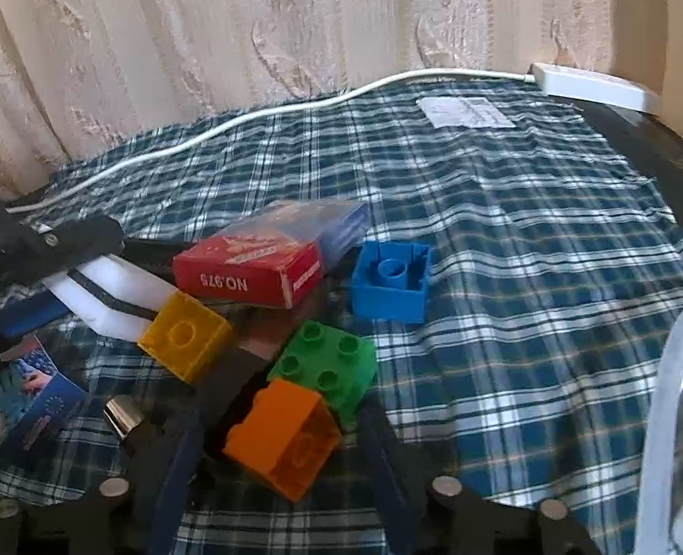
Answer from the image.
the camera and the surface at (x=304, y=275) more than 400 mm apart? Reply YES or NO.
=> NO.
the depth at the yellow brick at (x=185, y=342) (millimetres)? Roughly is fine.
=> 147 mm.
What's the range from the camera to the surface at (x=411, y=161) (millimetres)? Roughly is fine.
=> 267 mm.
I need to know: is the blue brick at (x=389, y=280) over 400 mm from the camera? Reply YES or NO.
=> NO.
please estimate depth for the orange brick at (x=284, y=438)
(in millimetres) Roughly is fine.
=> 106 mm.
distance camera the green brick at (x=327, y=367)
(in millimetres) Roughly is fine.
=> 134 mm.
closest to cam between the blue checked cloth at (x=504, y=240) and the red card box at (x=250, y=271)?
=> The red card box.
